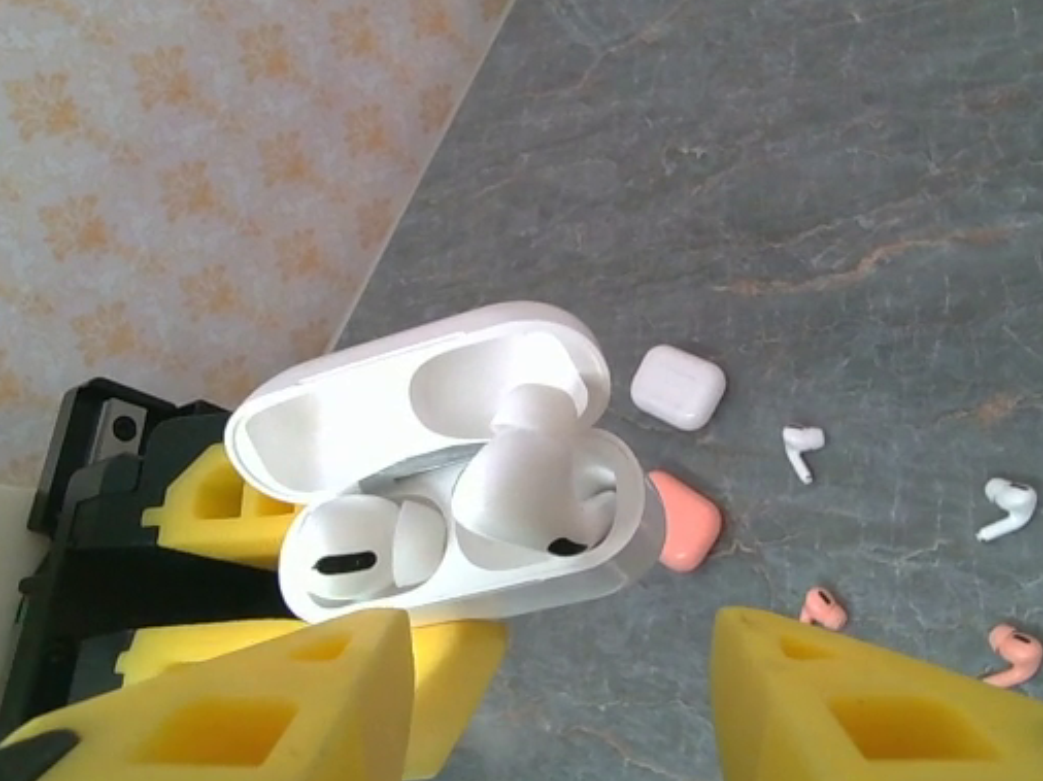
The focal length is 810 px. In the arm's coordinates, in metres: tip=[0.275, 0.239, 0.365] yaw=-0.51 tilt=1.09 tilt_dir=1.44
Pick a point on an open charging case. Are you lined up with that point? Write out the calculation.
Open charging case: at (417, 409)
Where the gripper would land, going straight down: (1034, 752)
Offset right in the image ≈ -0.022 m
Offset up in the image ≈ 0.033 m
Image right, in the arm's axes = (cos(yaw), sin(yaw)) = (cos(-0.51), sin(-0.51)) = (0.873, -0.488)
Image up, in the arm's axes = (-sin(yaw), cos(yaw)) = (0.488, 0.873)
Move = offset right × image right + offset up × image up = -0.022 × (0.873, -0.488) + 0.033 × (0.488, 0.873) = (-0.003, 0.040) m
New position = tip + move = (0.275, 0.239) + (-0.003, 0.040) = (0.272, 0.279) m
Distance to move = √((-0.003)² + 0.040²) = 0.040 m
Lined up (within 0.02 m)? 0.040 ≥ 0.02, so no
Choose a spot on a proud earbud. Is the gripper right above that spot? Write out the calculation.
Proud earbud: at (510, 481)
Where the gripper would land, going straight down: (1034, 752)
Offset right in the image ≈ -0.008 m
Offset up in the image ≈ 0.021 m
Image right, in the arm's axes = (cos(yaw), sin(yaw)) = (cos(-0.51), sin(-0.51)) = (0.873, -0.488)
Image up, in the arm's axes = (-sin(yaw), cos(yaw)) = (0.488, 0.873)
Move = offset right × image right + offset up × image up = -0.008 × (0.873, -0.488) + 0.021 × (0.488, 0.873) = (0.003, 0.022) m
New position = tip + move = (0.275, 0.239) + (0.003, 0.022) = (0.278, 0.261) m
Distance to move = √(0.003² + 0.022²) = 0.022 m
Lined up (within 0.02 m)? 0.022 ≥ 0.02, so no
